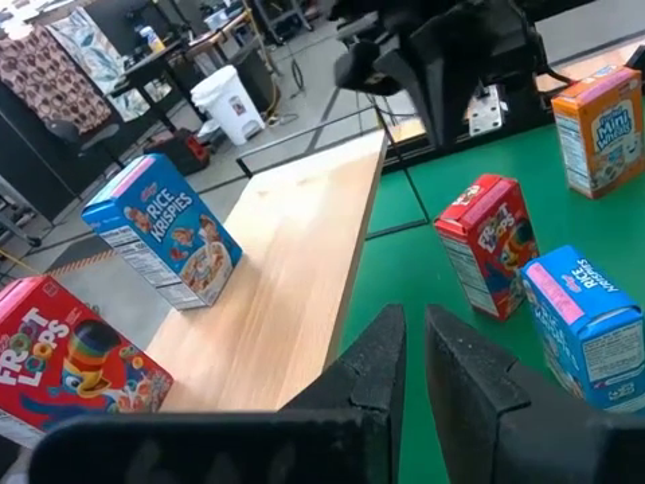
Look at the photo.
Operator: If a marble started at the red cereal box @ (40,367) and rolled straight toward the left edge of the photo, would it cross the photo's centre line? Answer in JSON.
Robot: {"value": "no"}
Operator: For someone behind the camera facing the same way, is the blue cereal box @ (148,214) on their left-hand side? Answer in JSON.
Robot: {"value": "yes"}
